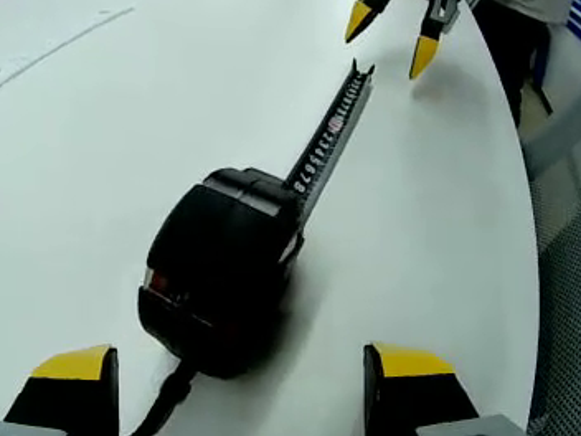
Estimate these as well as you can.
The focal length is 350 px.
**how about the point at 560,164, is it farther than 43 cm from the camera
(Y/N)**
N

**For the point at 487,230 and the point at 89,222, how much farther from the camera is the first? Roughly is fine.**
Around 3 cm, I think.

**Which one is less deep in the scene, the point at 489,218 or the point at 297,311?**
The point at 297,311 sits closer.

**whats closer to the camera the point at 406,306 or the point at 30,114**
That's the point at 406,306.

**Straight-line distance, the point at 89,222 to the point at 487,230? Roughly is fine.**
Estimated: 29 cm.

